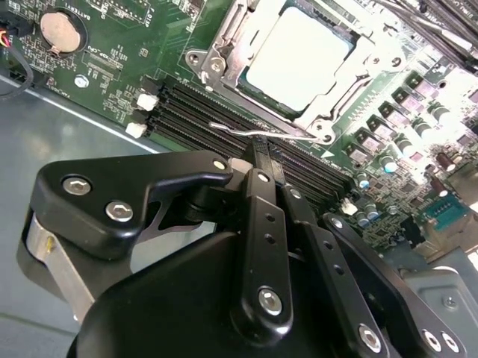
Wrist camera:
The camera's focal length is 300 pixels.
object width the cpu (centimeters) = 4.3
the cpu depth (from camera) (centimeters) = 15.1
